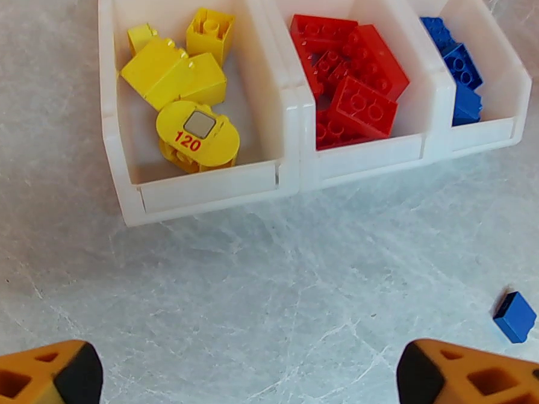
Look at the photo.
(1) If the yellow brick seen at 159,70 and the blue lego seen at 515,318 swapped places, which way would the blue lego seen at 515,318 have to move across the image, right or left?
Solution: left
(2) Suppose you tipped the photo onto its side so its top edge faced right. Which of the blue lego seen at 515,318 or the yellow lego seen at 197,139 would sit nearer the left edge?
Solution: the blue lego
(3) Suppose a tracker confused the two and placed the yellow lego seen at 197,139 at the blue lego seen at 515,318's location. In the image, is its error toward the left or right?
Solution: right
(4) When packing items in order from the camera's right side to its left side, would the gripper be packed before the yellow brick seen at 159,70?
Solution: yes
